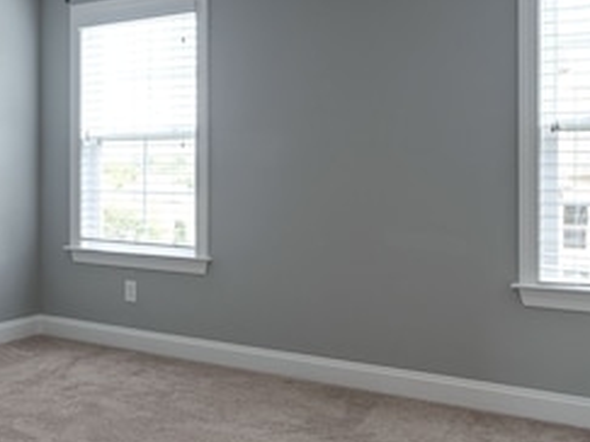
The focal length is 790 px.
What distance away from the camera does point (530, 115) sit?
3.68 meters

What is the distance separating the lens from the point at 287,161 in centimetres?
436

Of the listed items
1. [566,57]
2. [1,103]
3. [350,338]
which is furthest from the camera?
[1,103]

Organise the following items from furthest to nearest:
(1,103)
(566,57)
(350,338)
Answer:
(1,103)
(350,338)
(566,57)

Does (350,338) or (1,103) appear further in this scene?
(1,103)

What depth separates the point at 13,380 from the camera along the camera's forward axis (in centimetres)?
427

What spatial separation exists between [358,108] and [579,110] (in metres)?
1.07

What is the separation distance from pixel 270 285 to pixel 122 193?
1.25 m

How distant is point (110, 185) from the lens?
16.7 feet

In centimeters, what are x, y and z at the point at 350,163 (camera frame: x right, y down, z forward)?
(28, -31, 417)

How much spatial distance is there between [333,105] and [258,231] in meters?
0.84

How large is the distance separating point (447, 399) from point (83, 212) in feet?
8.61

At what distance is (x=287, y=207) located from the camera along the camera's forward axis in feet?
14.4

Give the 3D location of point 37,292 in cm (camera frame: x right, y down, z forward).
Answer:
(-177, 49, 539)

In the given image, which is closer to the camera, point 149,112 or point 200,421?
point 200,421

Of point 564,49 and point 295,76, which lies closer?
point 564,49

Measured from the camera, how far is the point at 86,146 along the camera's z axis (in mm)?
5161

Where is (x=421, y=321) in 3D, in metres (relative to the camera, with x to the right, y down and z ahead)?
(0.61, 0.49, 4.04)

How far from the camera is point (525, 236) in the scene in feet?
12.3

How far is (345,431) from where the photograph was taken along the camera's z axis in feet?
11.8

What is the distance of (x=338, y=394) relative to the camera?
13.5ft

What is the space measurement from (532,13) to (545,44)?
0.51 ft

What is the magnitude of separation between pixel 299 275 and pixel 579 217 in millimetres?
1466
